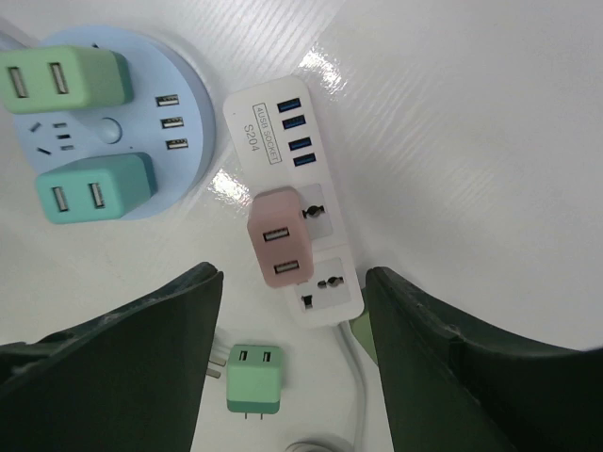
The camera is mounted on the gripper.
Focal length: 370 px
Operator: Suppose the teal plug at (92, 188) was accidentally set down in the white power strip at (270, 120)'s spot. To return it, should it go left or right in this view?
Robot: left
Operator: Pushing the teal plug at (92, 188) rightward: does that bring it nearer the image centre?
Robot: yes
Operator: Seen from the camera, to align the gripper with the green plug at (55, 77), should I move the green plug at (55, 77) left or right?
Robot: right
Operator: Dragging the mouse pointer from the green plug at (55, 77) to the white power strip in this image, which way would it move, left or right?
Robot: right
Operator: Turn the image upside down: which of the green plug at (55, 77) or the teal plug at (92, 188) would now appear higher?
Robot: the teal plug
